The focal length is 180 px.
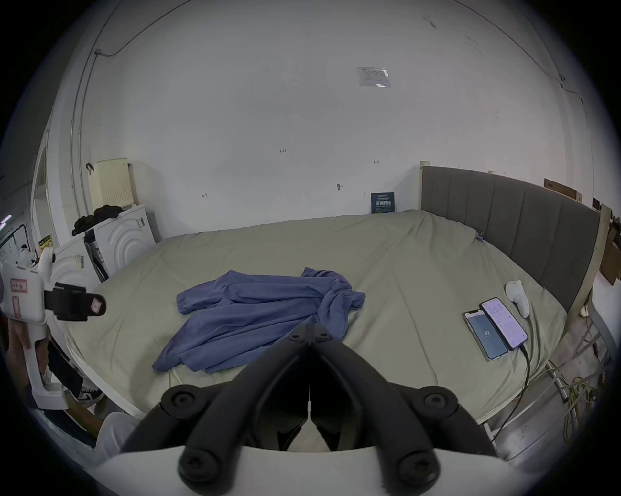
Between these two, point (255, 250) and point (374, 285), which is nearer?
point (374, 285)

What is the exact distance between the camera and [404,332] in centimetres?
32.6

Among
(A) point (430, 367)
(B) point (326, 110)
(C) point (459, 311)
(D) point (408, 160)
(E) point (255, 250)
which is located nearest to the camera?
(A) point (430, 367)

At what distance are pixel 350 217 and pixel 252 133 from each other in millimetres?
854

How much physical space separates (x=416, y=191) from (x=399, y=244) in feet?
2.543

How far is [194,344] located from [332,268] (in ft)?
1.448

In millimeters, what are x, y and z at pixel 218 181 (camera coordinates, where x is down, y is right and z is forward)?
(-480, -665, 1160)

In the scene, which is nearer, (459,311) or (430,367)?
(430,367)

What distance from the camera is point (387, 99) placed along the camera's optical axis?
903mm

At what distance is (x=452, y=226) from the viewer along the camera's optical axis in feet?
2.279

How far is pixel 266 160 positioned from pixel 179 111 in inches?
34.87

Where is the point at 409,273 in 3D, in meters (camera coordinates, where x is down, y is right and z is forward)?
(0.076, 0.294, 0.493)

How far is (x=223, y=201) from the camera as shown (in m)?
1.218

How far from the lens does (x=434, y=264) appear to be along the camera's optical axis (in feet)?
1.652

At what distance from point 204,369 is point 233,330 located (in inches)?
4.43

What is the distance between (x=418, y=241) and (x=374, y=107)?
950 millimetres

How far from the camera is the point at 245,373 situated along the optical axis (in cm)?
6.0

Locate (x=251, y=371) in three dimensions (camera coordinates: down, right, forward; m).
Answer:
(0.050, -0.024, 0.062)

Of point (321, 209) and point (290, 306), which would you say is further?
point (321, 209)

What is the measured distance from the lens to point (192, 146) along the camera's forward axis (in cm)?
104.4

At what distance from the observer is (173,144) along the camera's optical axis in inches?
40.15

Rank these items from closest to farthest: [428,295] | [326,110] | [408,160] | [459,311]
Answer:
[459,311], [428,295], [326,110], [408,160]

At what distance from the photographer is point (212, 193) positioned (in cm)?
119.6
